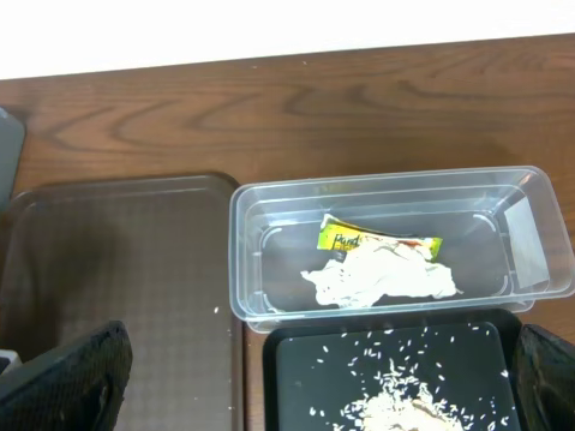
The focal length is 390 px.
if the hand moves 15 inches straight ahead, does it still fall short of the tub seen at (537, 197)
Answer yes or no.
No
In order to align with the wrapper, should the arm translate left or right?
right
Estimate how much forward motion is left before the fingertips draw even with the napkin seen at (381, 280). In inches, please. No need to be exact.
11
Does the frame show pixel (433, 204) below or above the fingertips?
Above
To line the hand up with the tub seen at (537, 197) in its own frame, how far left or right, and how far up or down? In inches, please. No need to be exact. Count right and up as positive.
9, -3
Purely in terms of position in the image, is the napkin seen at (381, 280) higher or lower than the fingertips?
Higher
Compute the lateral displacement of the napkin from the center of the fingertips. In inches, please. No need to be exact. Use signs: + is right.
3
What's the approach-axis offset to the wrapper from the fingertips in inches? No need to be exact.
13
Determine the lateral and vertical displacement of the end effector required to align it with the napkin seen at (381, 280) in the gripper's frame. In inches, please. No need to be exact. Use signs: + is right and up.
3, -7
